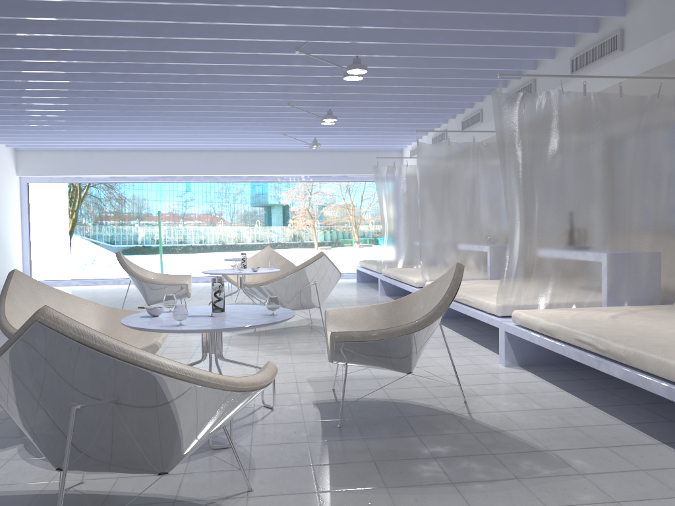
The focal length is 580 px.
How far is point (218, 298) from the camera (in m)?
2.790
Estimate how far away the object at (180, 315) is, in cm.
255.1
